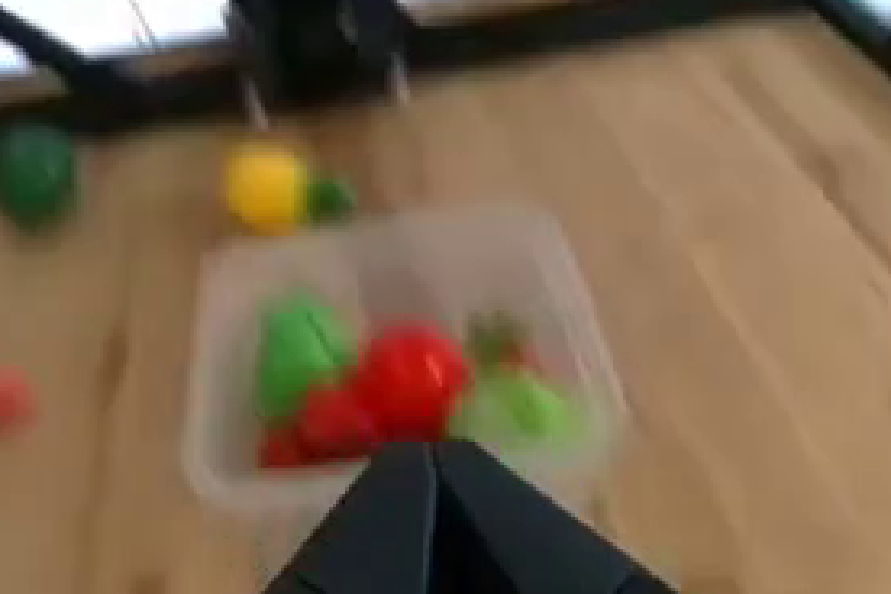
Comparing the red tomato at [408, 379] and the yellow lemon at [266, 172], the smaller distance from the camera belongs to the red tomato.
